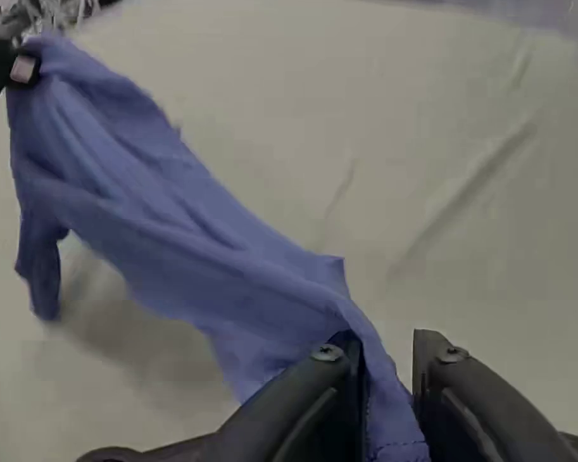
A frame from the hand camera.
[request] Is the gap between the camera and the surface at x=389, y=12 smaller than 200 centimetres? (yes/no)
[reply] Yes
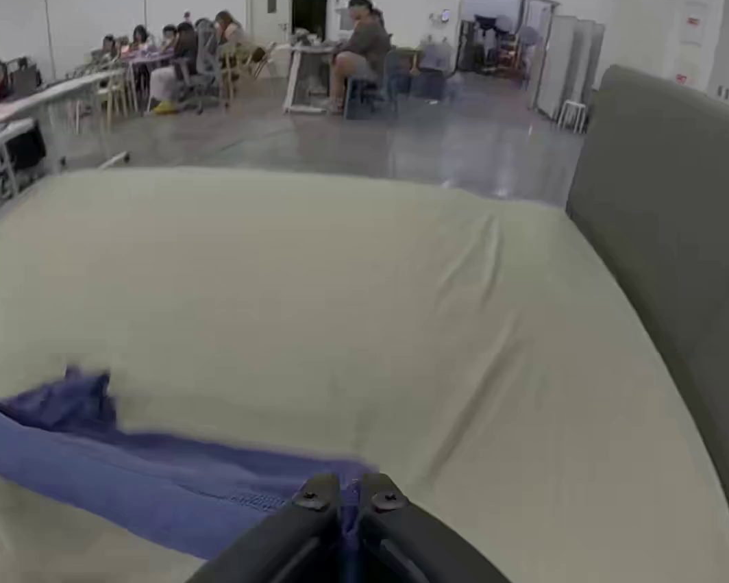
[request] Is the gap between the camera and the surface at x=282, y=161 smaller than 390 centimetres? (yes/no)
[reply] Yes
